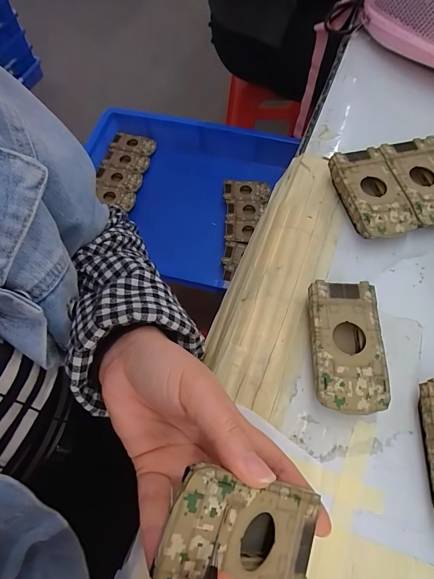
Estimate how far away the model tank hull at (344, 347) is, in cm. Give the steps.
Edges: (340, 282), (355, 414)
Actual size: about 10.2 cm
Size in pixels = sqrt((355 - 340)^2 + (414 - 282)^2) = 133 px
Focal length: about 330 px
Depth = focal length * actual size / size in pixels = 330 * 10.2 / 133 = 25.3 cm
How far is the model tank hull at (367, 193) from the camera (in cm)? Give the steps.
Edges: (349, 152), (393, 237)
Actual size: about 9.1 cm
Size in pixels = sqrt((393 - 349)^2 + (237 - 152)^2) = 96 px
Depth = focal length * actual size / size in pixels = 330 * 9.1 / 96 = 31.3 cm
